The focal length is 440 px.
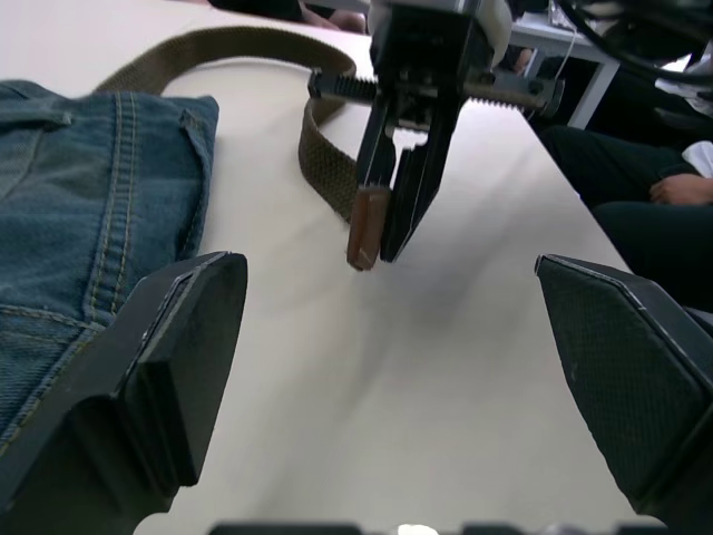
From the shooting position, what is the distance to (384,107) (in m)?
0.210

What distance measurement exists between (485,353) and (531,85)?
123mm

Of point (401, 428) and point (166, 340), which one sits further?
point (401, 428)

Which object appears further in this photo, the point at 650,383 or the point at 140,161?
the point at 140,161

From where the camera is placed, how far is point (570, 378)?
0.088m

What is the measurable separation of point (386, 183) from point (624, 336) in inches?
6.44

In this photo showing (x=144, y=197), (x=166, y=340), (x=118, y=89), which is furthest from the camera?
(x=118, y=89)

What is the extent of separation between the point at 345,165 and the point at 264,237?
0.210 ft

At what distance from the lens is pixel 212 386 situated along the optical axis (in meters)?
0.076

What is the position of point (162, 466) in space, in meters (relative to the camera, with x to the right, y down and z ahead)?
(-0.029, 0.030, 0.064)

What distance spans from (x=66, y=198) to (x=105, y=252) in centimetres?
4.7

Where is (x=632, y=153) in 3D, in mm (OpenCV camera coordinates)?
(624, -252, 973)

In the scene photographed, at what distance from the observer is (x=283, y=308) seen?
0.203 meters

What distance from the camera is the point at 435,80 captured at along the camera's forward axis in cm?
19.1

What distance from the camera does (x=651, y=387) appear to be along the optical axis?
6.4 centimetres

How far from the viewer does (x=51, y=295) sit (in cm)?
15.5

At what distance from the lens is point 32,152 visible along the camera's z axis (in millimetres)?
232

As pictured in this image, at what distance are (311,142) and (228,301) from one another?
0.211 metres

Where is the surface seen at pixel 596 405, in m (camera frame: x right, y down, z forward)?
(0.043, 0.025, 0.078)

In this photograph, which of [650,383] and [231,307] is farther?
[231,307]

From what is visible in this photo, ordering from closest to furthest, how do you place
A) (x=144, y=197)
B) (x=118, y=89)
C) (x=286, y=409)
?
(x=286, y=409) → (x=144, y=197) → (x=118, y=89)

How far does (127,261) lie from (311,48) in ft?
1.146

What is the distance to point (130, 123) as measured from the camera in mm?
261
